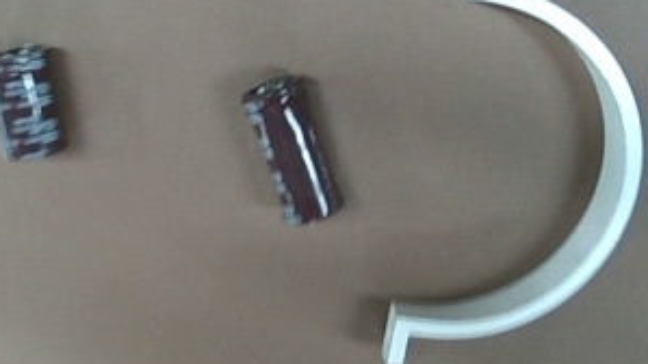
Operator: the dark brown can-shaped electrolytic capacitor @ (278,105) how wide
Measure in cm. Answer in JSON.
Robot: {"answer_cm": 2.5}
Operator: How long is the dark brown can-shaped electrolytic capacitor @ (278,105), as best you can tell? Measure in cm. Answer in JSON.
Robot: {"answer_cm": 6.5}
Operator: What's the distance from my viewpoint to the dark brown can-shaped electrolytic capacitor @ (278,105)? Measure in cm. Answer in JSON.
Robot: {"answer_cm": 36.2}
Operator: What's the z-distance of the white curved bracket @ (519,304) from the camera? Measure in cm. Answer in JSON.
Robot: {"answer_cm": 38.5}
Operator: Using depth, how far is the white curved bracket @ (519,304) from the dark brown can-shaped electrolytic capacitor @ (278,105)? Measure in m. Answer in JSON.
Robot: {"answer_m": 0.145}
